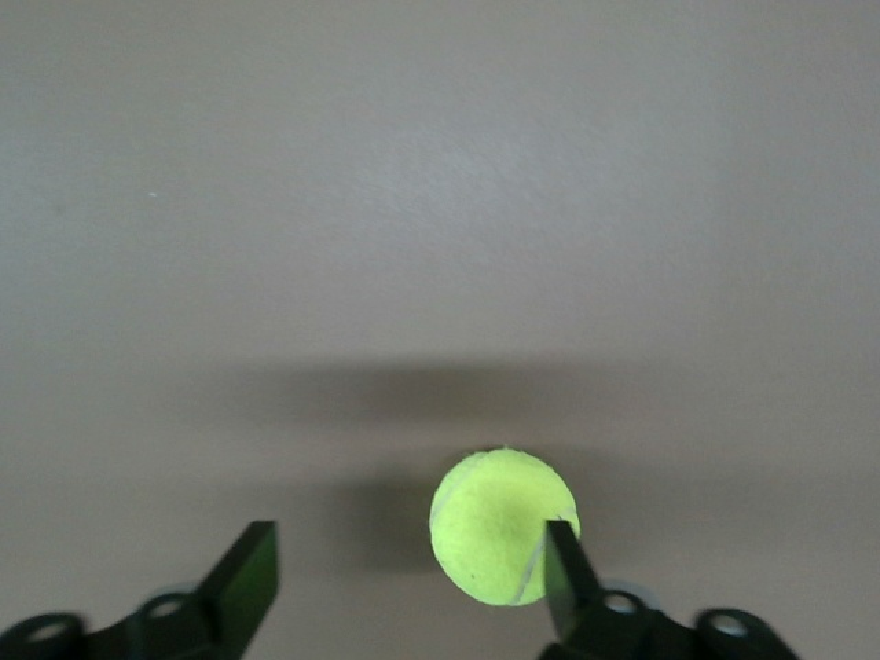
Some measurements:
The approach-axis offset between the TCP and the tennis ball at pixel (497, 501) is 1.7 in.
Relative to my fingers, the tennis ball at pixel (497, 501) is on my right.
